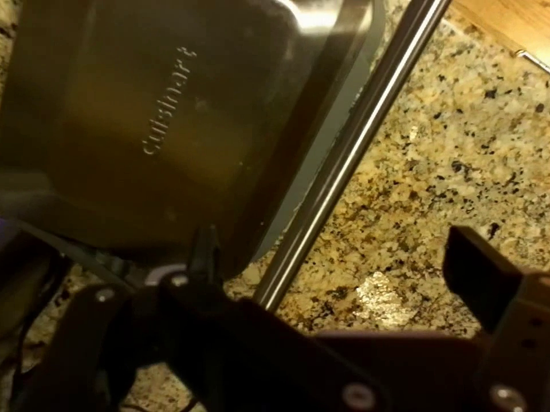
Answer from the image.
Input: From the camera's point of view, which is nearer: the surface at column 412, row 220 or the surface at column 16, row 181?
Output: the surface at column 16, row 181
Input: Q: distance between the surface at column 73, row 80 and the surface at column 231, row 112 (mm)?
Output: about 130 mm
Input: What is the distance between the camera and the surface at column 231, row 112 (mm)?
Output: about 344 mm
Input: Depth comparison between the surface at column 277, row 169 and the surface at column 170, row 347: which is farther?
Output: the surface at column 277, row 169
Input: distance from the surface at column 170, row 347 to the surface at column 16, row 181 (mm)?
Output: about 329 mm
Input: What's the camera's distance to the surface at column 73, row 80 (mm)?
Output: about 332 mm
Input: How far is the surface at column 412, row 220 away from the surface at column 277, row 169 (mm)?
Output: about 212 mm
Input: What depth does the camera see the surface at column 318, row 308 at (mm)?
Output: about 540 mm
